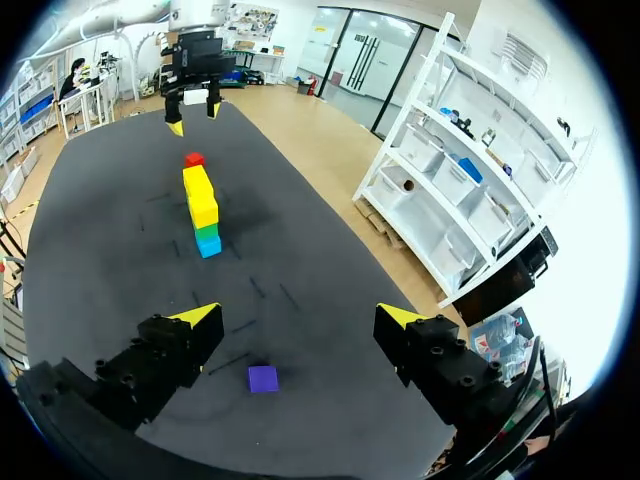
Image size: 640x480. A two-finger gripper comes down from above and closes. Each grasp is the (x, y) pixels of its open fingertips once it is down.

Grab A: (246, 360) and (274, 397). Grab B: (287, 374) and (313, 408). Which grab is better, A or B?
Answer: A

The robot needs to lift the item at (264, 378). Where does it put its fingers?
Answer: [[238, 378], [283, 378]]

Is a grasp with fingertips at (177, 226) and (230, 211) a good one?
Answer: Yes

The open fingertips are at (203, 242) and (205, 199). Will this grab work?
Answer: No

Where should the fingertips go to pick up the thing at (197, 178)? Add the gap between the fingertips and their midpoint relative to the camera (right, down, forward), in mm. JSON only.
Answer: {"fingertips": [[182, 208], [218, 199]], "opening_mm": 54, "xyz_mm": [-145, -40, 264]}

